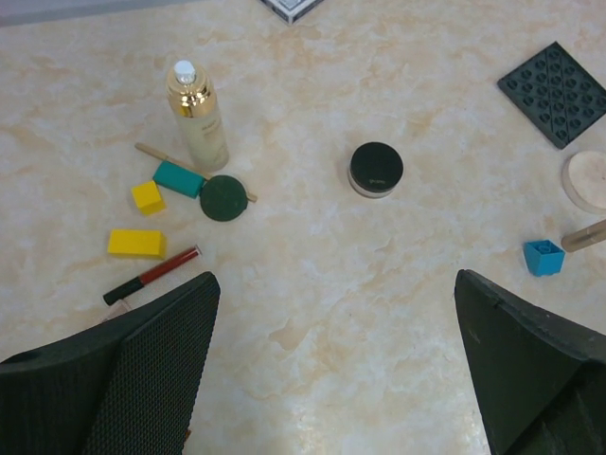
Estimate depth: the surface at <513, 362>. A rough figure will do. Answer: about 95 millimetres
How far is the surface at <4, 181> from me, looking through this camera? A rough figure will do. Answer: about 469 millimetres
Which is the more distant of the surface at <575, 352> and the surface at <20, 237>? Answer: the surface at <20, 237>
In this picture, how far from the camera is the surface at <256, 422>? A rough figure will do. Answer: about 407 millimetres
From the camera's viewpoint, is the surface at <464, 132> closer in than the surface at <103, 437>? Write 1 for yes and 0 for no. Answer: 0
